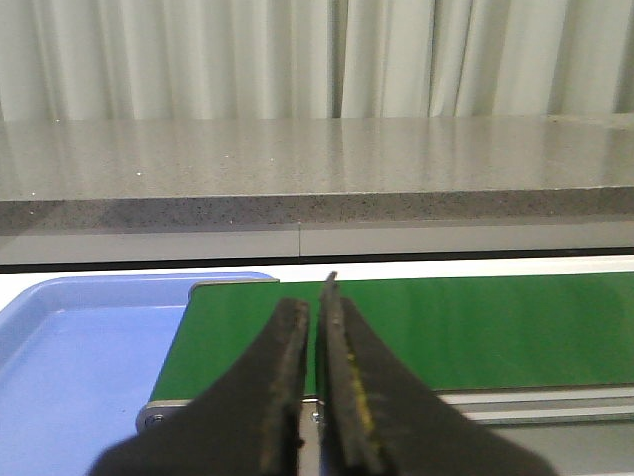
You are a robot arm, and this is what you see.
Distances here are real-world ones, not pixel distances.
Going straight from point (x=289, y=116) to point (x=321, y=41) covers 0.193 m.
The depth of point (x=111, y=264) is 0.629 m.
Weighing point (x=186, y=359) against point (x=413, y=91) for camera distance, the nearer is point (x=186, y=359).
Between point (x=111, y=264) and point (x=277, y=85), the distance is 0.694 m.
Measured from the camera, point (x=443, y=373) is 0.323 m away.
